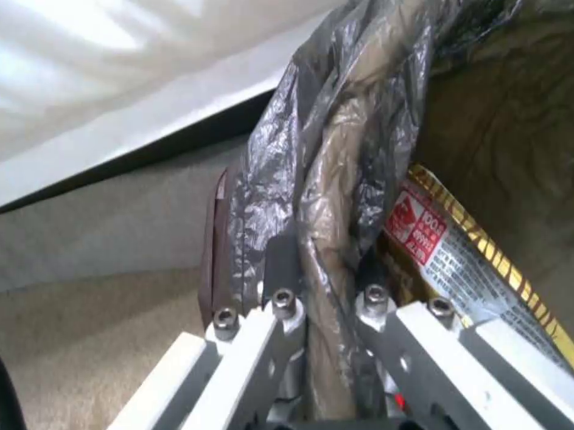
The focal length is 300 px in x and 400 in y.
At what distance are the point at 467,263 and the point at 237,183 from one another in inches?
5.37

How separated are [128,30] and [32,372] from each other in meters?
0.434

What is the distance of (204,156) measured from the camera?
404mm

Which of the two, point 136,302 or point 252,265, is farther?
point 136,302

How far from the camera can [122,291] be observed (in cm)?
51.4

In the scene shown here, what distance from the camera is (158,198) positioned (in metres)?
0.429

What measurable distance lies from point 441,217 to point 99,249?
0.507 m

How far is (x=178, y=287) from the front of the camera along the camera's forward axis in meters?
0.513

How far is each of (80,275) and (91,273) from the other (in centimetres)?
1.9

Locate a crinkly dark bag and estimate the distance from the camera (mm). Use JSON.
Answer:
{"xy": [337, 148], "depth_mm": 107}

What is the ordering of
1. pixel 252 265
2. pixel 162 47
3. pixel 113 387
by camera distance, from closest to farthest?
pixel 252 265 → pixel 162 47 → pixel 113 387

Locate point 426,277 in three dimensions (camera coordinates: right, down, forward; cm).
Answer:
(8.5, 2.8, 18.0)

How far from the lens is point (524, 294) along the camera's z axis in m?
0.160

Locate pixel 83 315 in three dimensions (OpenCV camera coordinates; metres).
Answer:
(-0.339, 0.125, 0.486)

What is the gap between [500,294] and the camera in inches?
6.52

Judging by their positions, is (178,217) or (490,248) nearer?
(490,248)

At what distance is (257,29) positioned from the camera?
266 millimetres

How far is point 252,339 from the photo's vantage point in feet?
0.279
